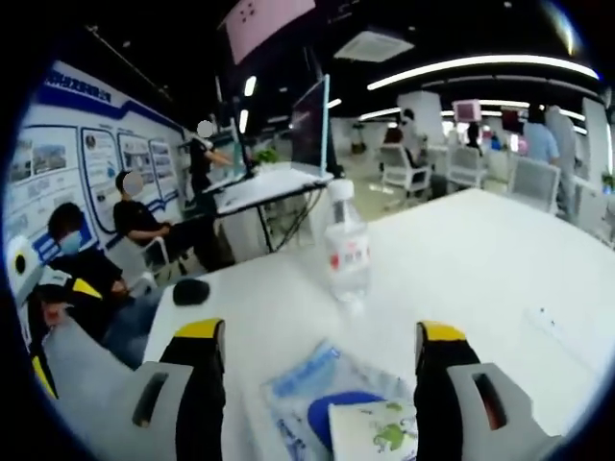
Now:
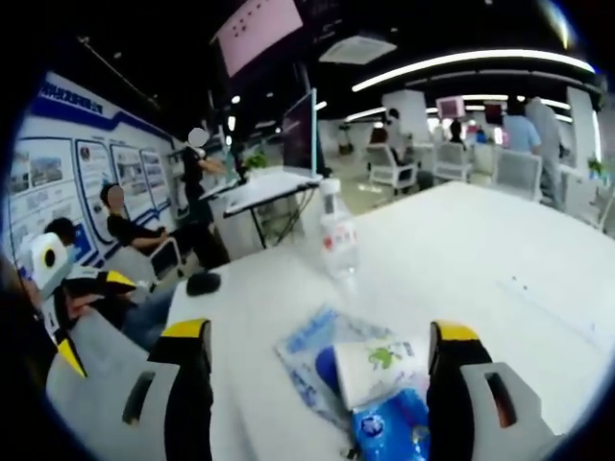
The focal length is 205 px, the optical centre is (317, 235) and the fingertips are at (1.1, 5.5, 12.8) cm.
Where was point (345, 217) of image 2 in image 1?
[358, 230]
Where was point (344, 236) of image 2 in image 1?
[355, 255]
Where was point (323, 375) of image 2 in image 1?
[315, 427]
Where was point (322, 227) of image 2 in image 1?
[329, 240]
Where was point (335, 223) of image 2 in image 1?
[346, 236]
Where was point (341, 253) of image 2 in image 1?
[350, 274]
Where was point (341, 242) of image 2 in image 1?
[351, 262]
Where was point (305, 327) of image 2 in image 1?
[298, 368]
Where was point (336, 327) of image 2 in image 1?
[337, 369]
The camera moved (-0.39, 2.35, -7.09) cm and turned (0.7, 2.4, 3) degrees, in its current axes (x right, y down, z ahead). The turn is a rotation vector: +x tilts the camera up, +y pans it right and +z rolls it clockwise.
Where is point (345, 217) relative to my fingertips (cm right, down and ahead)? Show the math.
Same point in image 1: (358, 230)
Lens distortion: small
With the camera's turn undone = (358, 230) rotated by (-0.7, -2.4, -3) degrees = (349, 231)
Shift in y = 231 − 217 = 14 px
Pixels from centre = 231 − 235 = -4 px
Depth = (focal length × move down − pixels from centre × move ahead) / shift = (205 × 2.35 − (-4) × (-7.09)) / 14 = (481.75 − 28.36) / 14 = 453.39 / 14 = 32.4 cm
Right of the camera = (x − centre x) × depth / focal length = (345 − 317) × 32.4 / 205 = 4.4 cm
Down from the camera = (y − centre y) × depth / focal length = (217 − 235) × 32.4 / 205 = -2.8 cm
Offset = (right, down, depth) − fingertips = (4.4, -2.8, 32.4) − (1.1, 5.5, 12.8) = (3.3, -8.3, 19.6) cm
Between the fingers? no
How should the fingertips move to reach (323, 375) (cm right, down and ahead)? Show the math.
Same point in image 1: (315, 427)
Lens distortion: too large to triangulate
Depth ≈ 19.6 cm
Right of the camera ≈ 0.7 cm
Down from the camera ≈ 16.2 cm
Offset = (right, down, depth) − fingertips = (0.7, 16.2, 19.6) − (1.1, 5.5, 12.8) = (-0.4, 10.7, 6.8) cm
Between the fingers? no
